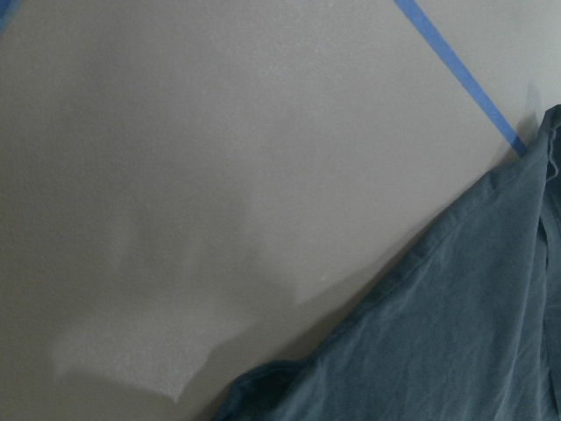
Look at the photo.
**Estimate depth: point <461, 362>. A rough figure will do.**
about 233 mm

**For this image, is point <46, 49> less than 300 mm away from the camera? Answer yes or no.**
yes

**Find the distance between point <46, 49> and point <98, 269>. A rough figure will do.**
about 65 mm

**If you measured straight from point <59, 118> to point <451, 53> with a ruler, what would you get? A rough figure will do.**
about 199 mm

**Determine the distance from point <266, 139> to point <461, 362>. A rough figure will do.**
about 174 mm

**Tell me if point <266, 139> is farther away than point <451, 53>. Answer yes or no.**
no

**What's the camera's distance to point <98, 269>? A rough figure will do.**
about 126 mm

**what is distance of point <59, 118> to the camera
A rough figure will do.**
about 116 mm

